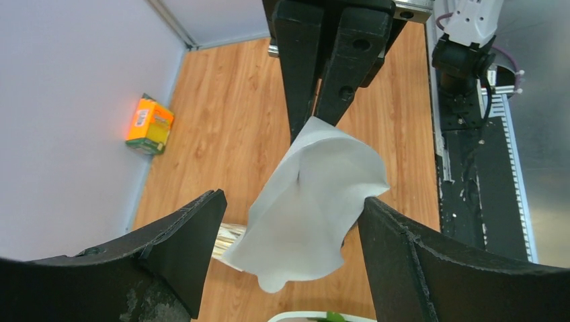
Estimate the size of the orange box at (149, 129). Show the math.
Physical size ≈ 13.4 cm
Endpoints: (142, 150), (159, 103)
Size in the image = sqrt((159 - 142)^2 + (150 - 103)^2) = 50 px
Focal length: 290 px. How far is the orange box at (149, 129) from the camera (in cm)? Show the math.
Depth = focal length * physical size / size in the image = 290 * 13.4 / 50 = 77.7 cm
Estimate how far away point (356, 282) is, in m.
0.516
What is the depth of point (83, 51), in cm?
66.1
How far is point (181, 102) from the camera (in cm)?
85.6
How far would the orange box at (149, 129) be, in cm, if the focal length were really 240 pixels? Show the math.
Depth = focal length * physical size / size in the image = 240 * 13.4 / 50 = 64.3 cm
